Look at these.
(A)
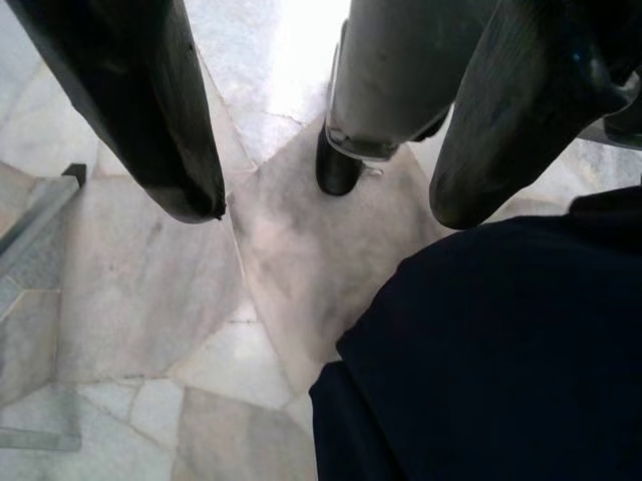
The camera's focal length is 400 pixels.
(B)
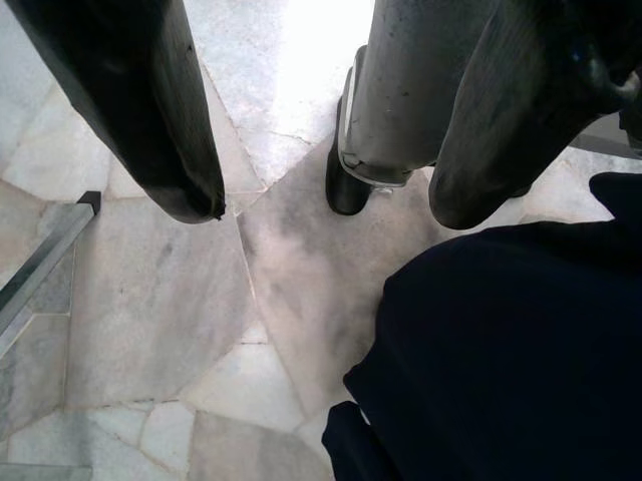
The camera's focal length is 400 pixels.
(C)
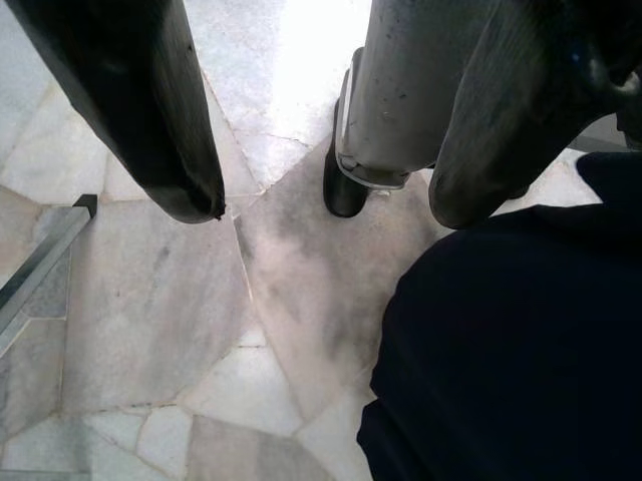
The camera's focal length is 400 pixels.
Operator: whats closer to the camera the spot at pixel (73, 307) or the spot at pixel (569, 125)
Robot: the spot at pixel (569, 125)
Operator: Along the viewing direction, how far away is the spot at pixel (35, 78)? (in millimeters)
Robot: 589 mm
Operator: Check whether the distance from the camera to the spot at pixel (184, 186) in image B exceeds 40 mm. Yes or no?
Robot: yes
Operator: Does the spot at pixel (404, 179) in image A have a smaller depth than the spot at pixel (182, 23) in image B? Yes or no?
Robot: no
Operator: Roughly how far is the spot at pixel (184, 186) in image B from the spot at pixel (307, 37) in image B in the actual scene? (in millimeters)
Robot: 623 mm
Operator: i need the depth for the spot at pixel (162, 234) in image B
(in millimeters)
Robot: 611 mm
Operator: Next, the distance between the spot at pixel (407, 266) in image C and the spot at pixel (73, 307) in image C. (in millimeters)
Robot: 511 mm
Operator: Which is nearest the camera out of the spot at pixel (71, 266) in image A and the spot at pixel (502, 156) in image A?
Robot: the spot at pixel (502, 156) in image A
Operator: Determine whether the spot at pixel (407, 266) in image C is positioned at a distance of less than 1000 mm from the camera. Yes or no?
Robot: yes
